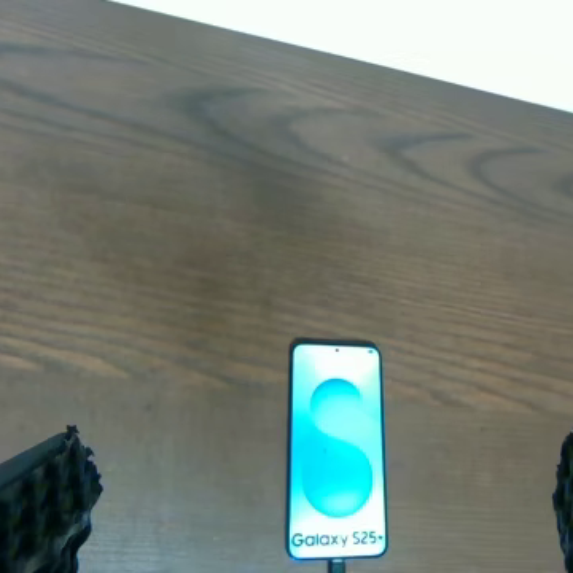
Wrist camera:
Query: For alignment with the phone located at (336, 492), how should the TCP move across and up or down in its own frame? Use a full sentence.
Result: To center the phone located at (336, 492) on the tool axis, the gripper moves 0.4 centimetres right and 23.6 centimetres down.
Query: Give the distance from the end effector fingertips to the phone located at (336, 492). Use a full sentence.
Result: The distance from the fingertips to the phone located at (336, 492) is 31.5 centimetres.
